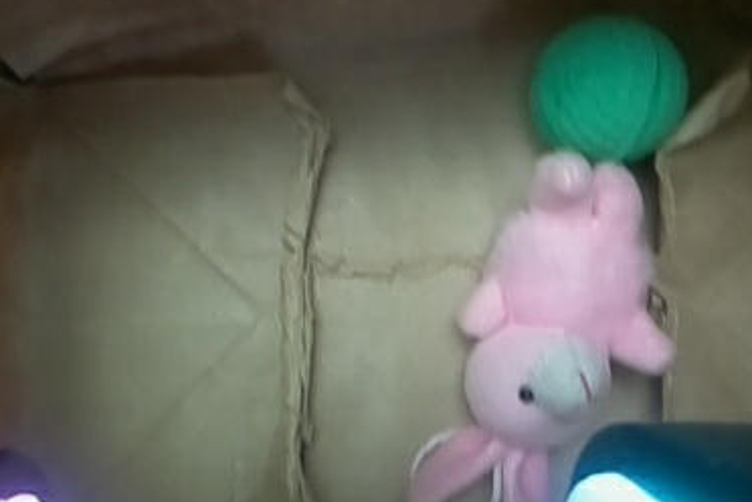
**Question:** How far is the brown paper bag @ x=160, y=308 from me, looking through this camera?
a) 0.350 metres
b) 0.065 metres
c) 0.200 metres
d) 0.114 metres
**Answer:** c)

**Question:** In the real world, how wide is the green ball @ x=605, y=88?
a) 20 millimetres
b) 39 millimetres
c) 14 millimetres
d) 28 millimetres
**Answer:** b)

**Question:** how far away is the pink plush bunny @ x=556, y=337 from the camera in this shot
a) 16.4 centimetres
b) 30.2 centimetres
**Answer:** a)

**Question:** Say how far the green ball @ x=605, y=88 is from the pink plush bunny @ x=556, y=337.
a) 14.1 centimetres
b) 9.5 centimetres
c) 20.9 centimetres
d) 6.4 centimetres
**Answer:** d)

